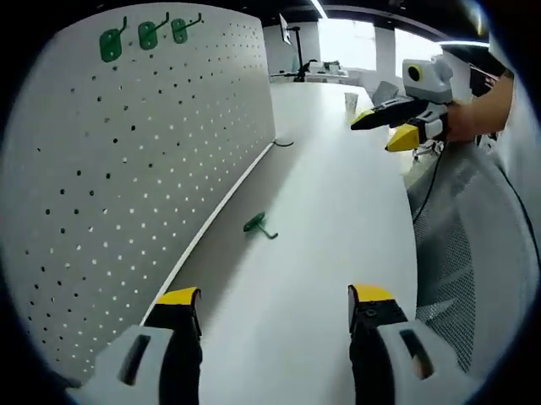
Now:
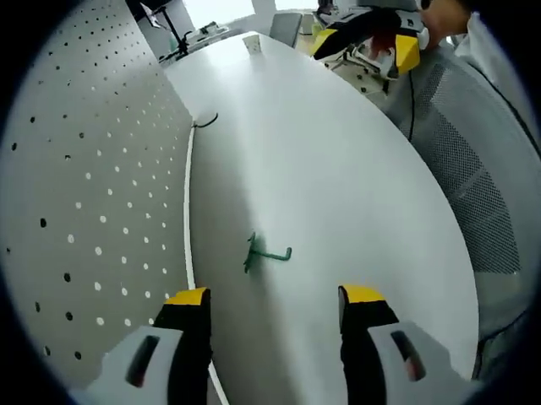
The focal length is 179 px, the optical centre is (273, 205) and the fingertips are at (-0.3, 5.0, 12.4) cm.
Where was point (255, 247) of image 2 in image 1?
[259, 222]
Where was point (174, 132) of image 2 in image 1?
[256, 137]
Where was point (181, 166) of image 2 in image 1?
[244, 166]
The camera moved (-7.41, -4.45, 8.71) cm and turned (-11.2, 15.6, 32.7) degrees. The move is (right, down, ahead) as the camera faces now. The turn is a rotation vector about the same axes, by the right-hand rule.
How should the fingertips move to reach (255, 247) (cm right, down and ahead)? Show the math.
Match in image 1: (259, 222)
Lens distortion: small
With the camera's turn undone = (259, 222) rotated by (11.2, -15.6, -32.7) degrees = (213, 208)
Parallax in x = 213 - 255 = -42 px
Pixels from centre = 213 - 273 = -60 px
Depth = (focal length * move right - pixels from centre * move ahead) / parallax = (179 * (-7.41) - (-60) * 8.71) / (-42) = (-1326.39 - (-522.6)) / (-42) = -803.79 / (-42) = 19.1 cm
Right of the camera = (x - centre x) * depth / focal length = (255 - 273) * 19.1 / 179 = -1.9 cm
Down from the camera = (y - centre y) * depth / focal length = (247 - 205) * 19.1 / 179 = 4.5 cm
Offset = (right, down, depth) - fingertips = (-1.9, 4.5, 19.1) - (-0.3, 5.0, 12.4) = (-1.6, -0.5, 6.7) cm
Is that point where the fingertips would close? no
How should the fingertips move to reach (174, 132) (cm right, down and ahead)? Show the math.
Match in image 1: (256, 137)
Lens distortion: too large to triangulate
Estimated depth ≈ 24.5 cm
Right of the camera ≈ -16.3 cm
Down from the camera ≈ -12.2 cm
Offset = (right, down, depth) - fingertips = (-16.3, -12.2, 24.5) - (-0.3, 5.0, 12.4) = (-16.0, -17.2, 12.1) cm
Is that point where the fingertips would close? no
